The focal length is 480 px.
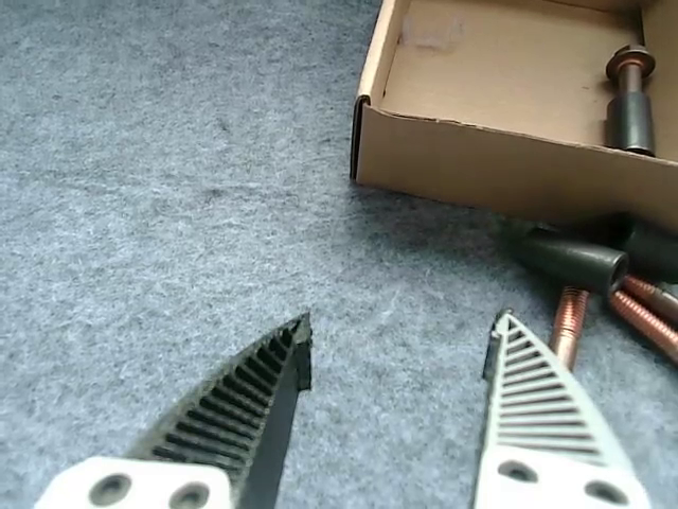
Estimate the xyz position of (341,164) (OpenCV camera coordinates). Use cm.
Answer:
(0.1, -4.1, 21.7)

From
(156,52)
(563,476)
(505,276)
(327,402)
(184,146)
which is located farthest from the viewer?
(156,52)

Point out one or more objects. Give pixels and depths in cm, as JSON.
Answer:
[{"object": "sleeve", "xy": [572, 261], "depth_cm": 17.6}, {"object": "bolt", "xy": [568, 325], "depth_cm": 17.5}]

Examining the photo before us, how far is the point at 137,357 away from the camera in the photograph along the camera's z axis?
6.89 inches

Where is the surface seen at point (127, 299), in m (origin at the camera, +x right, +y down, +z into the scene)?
(-0.082, 0.017, 0.185)

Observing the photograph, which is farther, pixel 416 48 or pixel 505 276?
pixel 416 48

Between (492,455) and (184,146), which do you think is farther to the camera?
(184,146)

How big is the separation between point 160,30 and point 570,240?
8.96 inches

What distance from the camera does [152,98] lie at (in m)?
0.23

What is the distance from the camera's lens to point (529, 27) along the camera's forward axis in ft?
0.85

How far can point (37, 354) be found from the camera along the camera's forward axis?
17.5cm

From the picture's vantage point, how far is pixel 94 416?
16.6 cm

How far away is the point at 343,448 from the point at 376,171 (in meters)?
0.11

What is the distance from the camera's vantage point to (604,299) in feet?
0.62

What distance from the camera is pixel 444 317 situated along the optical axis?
0.604ft

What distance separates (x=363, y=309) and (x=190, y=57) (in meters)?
0.16

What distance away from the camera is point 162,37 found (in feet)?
0.83

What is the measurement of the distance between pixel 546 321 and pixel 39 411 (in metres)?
0.19
